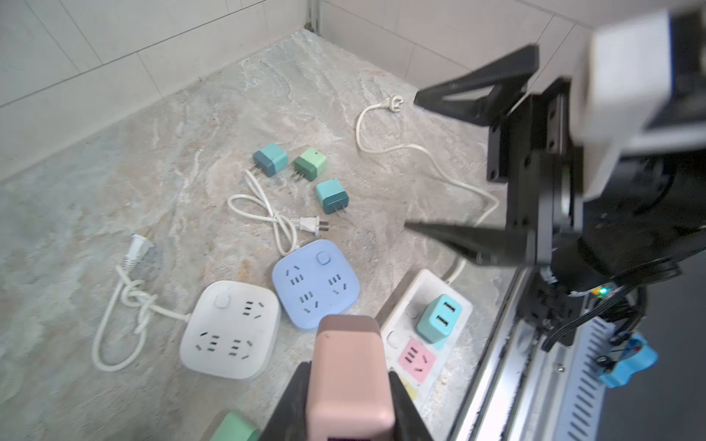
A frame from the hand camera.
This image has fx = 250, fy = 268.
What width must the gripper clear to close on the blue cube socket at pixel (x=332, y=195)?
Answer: Just about 4cm.
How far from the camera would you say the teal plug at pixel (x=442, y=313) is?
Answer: The teal plug at pixel (x=442, y=313) sits about 27cm away.
